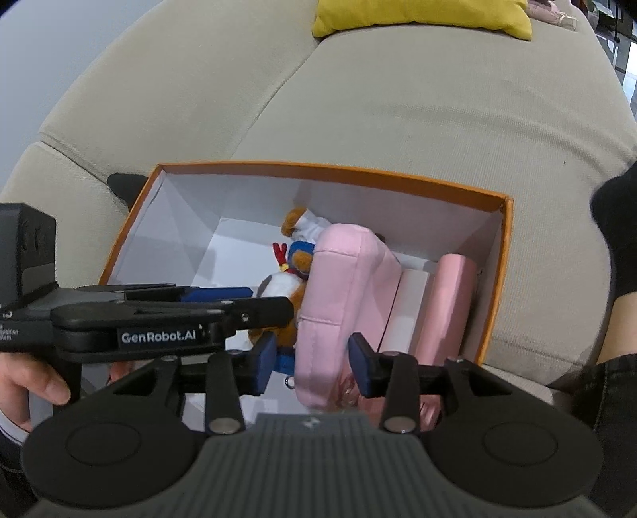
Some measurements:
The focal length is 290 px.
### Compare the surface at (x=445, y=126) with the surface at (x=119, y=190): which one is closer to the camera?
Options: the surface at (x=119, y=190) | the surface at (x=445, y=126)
the surface at (x=445, y=126)

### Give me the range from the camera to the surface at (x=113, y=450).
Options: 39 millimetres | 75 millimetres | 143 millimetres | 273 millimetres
39 millimetres

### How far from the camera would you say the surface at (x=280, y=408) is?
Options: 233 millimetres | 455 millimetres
233 millimetres

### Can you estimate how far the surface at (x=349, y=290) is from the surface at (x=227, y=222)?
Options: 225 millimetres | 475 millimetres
225 millimetres

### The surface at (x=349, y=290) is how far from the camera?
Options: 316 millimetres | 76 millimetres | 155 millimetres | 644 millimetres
155 millimetres

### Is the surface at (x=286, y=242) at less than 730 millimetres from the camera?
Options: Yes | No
Yes

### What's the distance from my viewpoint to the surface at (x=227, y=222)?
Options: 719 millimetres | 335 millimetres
335 millimetres

